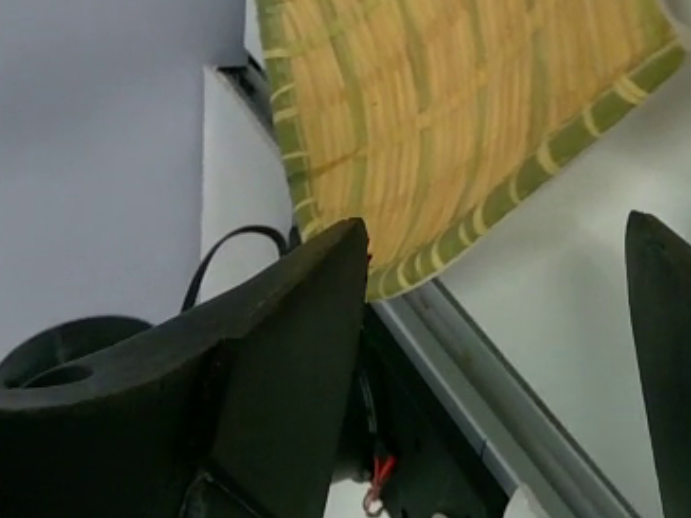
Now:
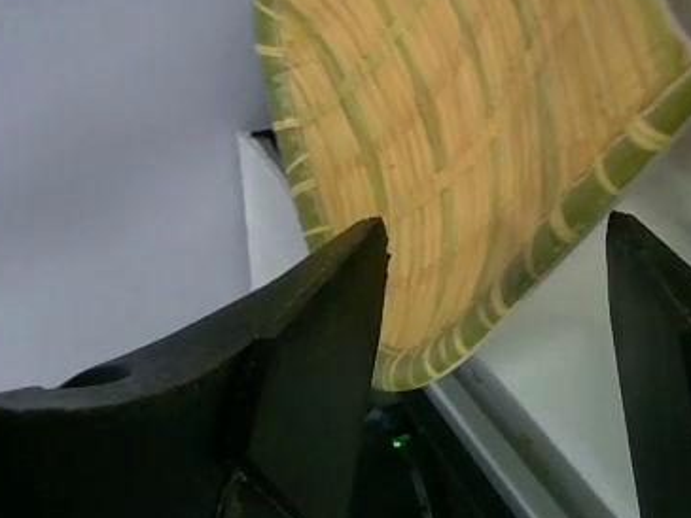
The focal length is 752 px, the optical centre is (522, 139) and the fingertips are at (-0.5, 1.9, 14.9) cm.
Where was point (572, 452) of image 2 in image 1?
[519, 364]
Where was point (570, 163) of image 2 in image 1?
[559, 110]
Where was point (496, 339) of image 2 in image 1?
[470, 255]
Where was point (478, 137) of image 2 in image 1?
[465, 84]
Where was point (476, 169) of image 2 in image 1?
[460, 112]
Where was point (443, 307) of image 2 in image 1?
[417, 230]
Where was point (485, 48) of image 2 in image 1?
[484, 5]
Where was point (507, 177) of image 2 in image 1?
[492, 120]
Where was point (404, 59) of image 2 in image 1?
[399, 6]
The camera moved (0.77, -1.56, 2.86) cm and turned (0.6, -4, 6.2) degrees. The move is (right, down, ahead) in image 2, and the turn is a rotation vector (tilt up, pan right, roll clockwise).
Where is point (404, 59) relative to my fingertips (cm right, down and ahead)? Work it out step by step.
In image 1: (399, 6)
Lens distortion: small
Corrected for the turn = (399, 6) rotated by (-0.6, 4, -6.2) degrees = (439, 26)
Parallax in x = 439 - 404 = 35 px
Pixels from centre = 439 - 522 = -83 px
Depth = (focal length * move right - pixels from centre * move ahead) / parallax = (752 * 0.77 - (-83) * 2.86) / 35 = (579.04 - (-237.38)) / 35 = 816.42 / 35 = 23.3 cm
Right of the camera = (x - centre x) * depth / focal length = (404 - 522) * 23.3 / 752 = -3.7 cm
Down from the camera = (y - centre y) * depth / focal length = (59 - 139) * 23.3 / 752 = -2.5 cm
From the fingertips = (right, down, depth) - fingertips = (-3.7, -2.5, 23.3) - (-0.5, 1.9, 14.9) = (-3.2, -4.4, 8.4) cm
Would closing now pinch that exact spot? no
